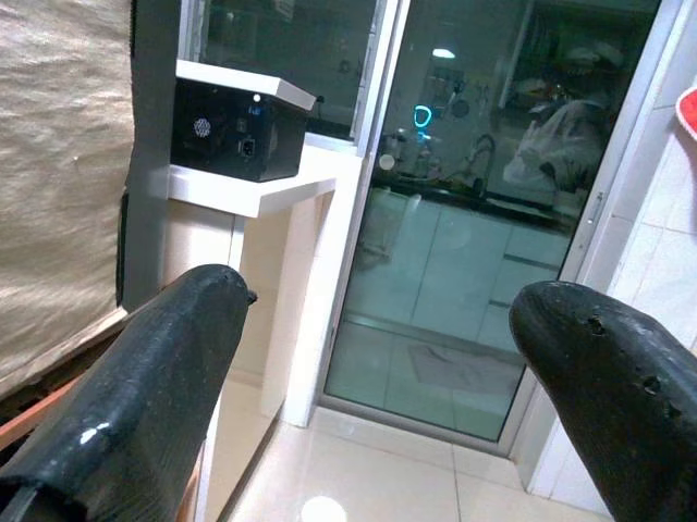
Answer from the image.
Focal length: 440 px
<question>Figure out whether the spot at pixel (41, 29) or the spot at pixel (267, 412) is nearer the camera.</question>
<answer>the spot at pixel (41, 29)</answer>
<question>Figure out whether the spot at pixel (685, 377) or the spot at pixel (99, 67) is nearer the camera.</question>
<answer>the spot at pixel (685, 377)</answer>
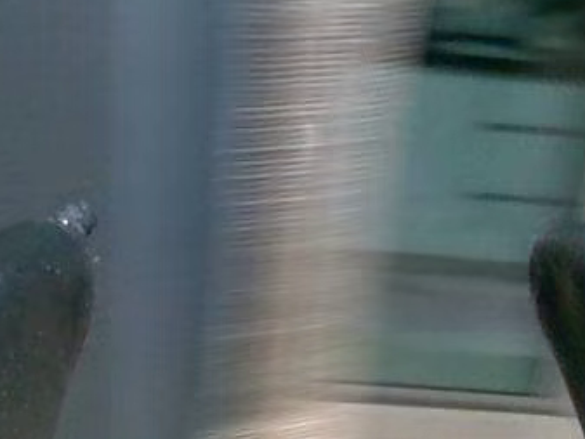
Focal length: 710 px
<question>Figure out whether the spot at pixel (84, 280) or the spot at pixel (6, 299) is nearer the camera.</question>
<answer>the spot at pixel (6, 299)</answer>
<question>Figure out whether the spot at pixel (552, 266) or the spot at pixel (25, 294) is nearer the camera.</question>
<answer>the spot at pixel (25, 294)</answer>
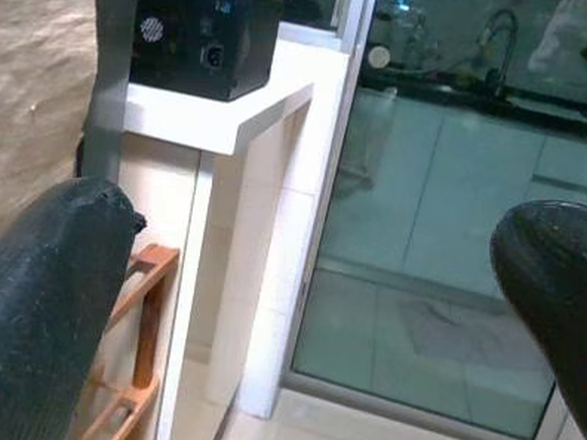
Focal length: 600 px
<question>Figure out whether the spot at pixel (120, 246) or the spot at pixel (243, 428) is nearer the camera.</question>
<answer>the spot at pixel (120, 246)</answer>
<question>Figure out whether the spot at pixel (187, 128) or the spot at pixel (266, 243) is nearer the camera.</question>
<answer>the spot at pixel (187, 128)</answer>
